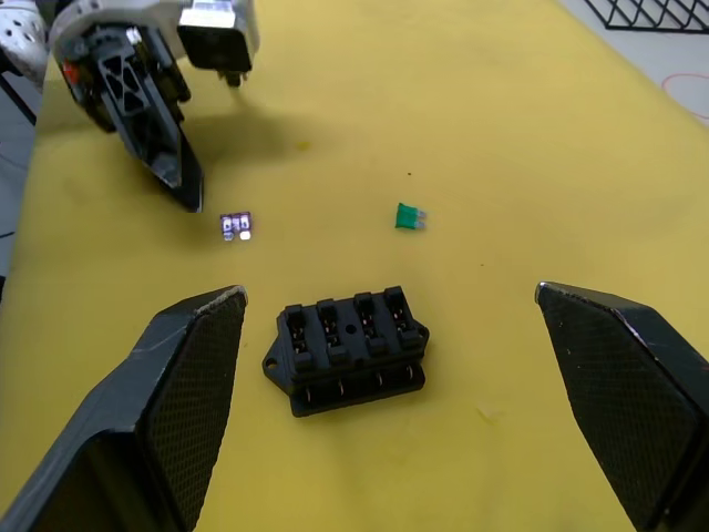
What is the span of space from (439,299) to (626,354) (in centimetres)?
16.4

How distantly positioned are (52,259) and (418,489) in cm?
22.2

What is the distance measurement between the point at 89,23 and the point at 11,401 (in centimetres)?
19.8

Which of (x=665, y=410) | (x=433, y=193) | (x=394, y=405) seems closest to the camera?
(x=665, y=410)

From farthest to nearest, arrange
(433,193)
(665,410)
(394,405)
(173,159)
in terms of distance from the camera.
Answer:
(433,193)
(173,159)
(394,405)
(665,410)

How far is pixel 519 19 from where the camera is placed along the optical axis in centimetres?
46.0

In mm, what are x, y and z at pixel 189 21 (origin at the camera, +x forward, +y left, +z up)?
(244, 94, 135)

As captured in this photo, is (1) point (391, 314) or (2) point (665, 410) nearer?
(2) point (665, 410)

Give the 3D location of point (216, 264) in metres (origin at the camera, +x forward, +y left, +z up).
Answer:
(0.241, 0.077, -0.002)

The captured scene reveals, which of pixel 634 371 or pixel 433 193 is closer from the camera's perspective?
pixel 634 371

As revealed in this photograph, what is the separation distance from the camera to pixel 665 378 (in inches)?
2.51

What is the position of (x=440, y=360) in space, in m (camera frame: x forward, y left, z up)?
(0.215, -0.041, -0.049)

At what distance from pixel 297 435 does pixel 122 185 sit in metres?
0.193

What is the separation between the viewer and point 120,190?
271 mm

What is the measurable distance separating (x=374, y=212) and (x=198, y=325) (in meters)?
0.206

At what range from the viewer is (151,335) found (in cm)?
7.1

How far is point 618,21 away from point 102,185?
59.8 centimetres

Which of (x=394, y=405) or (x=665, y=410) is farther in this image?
(x=394, y=405)

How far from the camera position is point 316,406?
0.634ft

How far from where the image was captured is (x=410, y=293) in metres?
0.238

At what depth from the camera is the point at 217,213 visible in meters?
0.264

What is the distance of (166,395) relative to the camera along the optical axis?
2.46 inches

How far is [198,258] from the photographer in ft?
0.796
